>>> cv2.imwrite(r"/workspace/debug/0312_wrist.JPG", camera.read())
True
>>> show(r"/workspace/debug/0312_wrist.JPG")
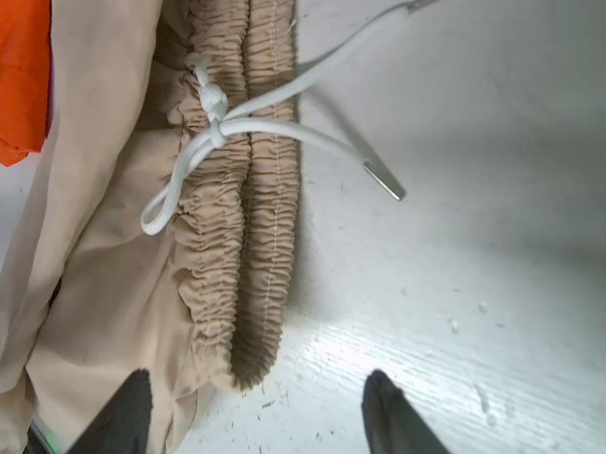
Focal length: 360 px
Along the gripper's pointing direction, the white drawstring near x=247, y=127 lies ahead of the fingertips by 9 centimeters.
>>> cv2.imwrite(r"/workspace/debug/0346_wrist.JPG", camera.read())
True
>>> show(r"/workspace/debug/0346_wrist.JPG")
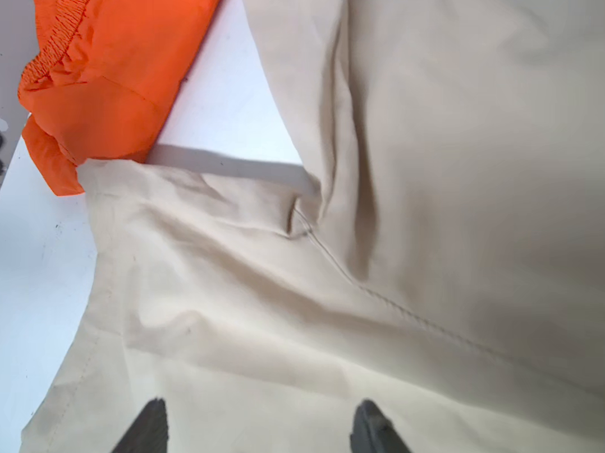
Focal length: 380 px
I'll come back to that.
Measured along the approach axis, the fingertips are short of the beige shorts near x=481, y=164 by 10 centimeters.
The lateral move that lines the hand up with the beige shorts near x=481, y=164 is 10 centimeters right.
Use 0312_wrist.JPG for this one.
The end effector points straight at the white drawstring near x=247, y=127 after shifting 0 centimeters left and 4 centimeters up.
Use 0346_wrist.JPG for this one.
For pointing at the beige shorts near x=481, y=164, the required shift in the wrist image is up.
